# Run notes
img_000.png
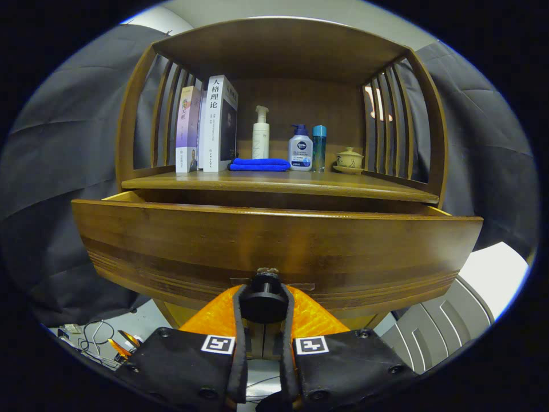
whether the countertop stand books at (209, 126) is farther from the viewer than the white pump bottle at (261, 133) No.
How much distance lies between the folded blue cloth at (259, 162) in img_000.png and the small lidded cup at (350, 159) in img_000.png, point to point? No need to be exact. 24 centimetres.
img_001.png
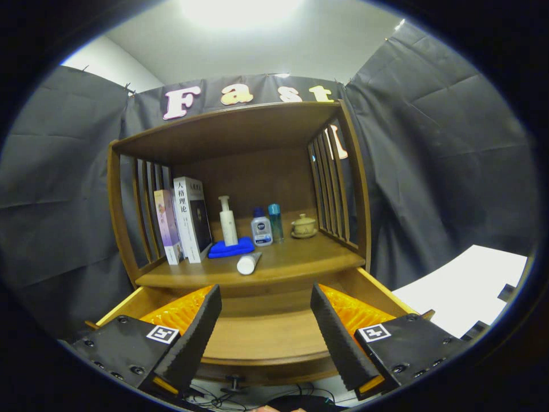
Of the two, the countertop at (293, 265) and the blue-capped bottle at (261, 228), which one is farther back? The blue-capped bottle.
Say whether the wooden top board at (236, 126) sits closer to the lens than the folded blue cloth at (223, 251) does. Yes.
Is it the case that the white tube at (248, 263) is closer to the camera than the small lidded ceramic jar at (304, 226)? Yes.
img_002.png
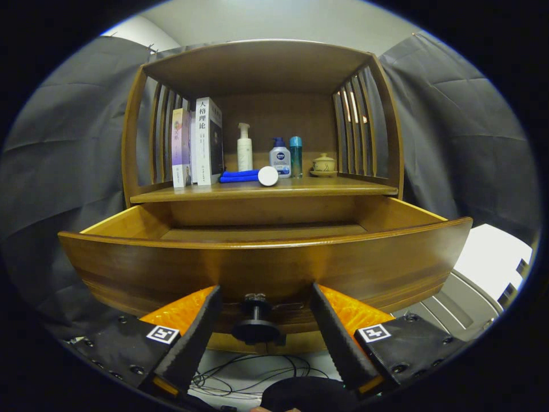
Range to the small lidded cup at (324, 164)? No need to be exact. 54 centimetres.
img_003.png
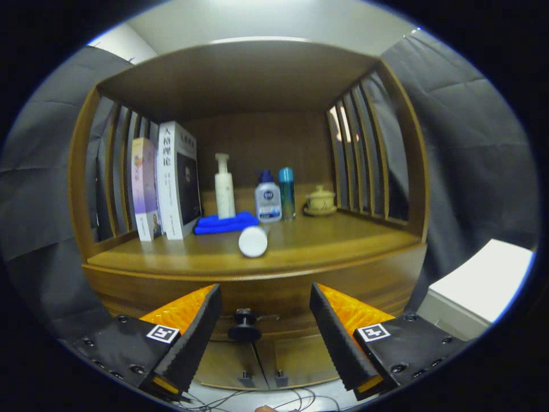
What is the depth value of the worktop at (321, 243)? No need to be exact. 27 centimetres.
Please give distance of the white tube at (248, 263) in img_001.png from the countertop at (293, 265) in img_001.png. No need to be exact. 10 centimetres.
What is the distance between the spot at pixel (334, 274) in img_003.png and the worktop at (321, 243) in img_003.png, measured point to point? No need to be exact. 8 centimetres.
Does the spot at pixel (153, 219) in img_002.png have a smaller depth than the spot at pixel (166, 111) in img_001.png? Yes.
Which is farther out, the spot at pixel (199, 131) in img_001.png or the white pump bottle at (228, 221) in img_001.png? The white pump bottle at (228, 221) in img_001.png.
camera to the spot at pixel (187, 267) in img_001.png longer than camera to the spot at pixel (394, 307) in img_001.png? Yes.
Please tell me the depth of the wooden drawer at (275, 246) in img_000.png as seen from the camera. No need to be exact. 15 centimetres.
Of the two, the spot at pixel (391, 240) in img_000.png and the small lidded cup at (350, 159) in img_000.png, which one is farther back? The small lidded cup at (350, 159) in img_000.png.
